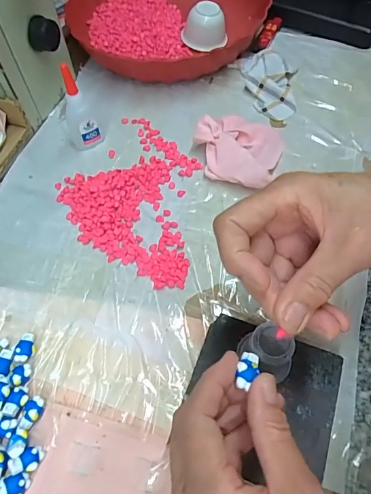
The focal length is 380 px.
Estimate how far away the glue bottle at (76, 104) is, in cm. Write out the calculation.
Edge pixels: (64, 62), (84, 149)
Real size: about 8.8 cm
Size in pixels = sqrt((84 - 64)^2 + (149 - 62)^2) = 89 px
Distance from the camera = focal length * real size / size in pixels = 380 * 8.8 / 89 = 37.6 cm
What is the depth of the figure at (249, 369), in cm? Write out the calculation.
Edge pixels: (254, 353), (240, 389)
Real size: about 2.1 cm
Size in pixels = sqrt((254 - 240)^2 + (389 - 353)^2) = 39 px
Distance from the camera = focal length * real size / size in pixels = 380 * 2.1 / 39 = 20.5 cm
